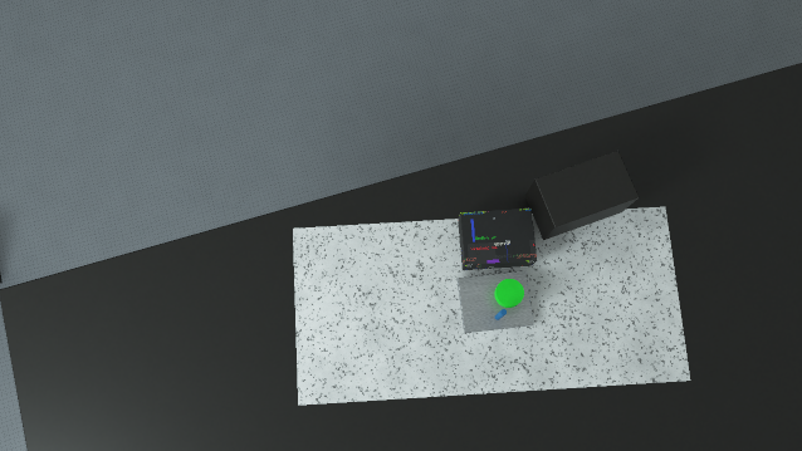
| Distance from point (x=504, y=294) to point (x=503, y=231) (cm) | 8.8 centimetres |
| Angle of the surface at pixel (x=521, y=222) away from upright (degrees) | 90° |
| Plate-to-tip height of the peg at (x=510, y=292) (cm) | 1.9 centimetres |
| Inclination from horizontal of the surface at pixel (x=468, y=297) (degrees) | 1° |
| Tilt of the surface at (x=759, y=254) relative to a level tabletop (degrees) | 0° |
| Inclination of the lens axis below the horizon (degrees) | 77° |
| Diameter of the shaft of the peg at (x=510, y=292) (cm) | 3.9 centimetres |
